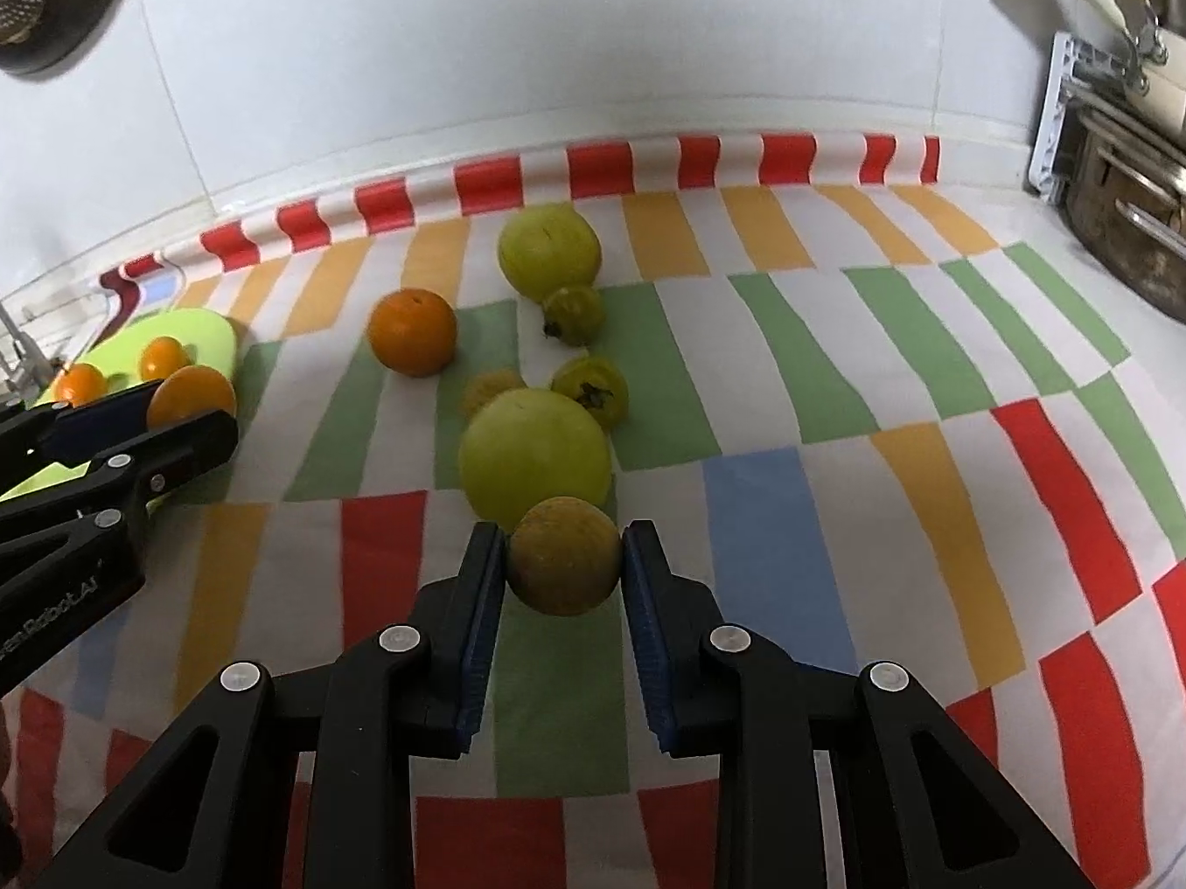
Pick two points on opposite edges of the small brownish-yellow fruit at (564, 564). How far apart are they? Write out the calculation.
True span ≈ 2.7 cm
Opposite edges: (564, 496), (564, 616)
Span in the image = 616 - 496 = 120 px
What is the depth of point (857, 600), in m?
0.145
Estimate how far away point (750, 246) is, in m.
0.292
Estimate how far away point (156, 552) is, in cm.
18.3
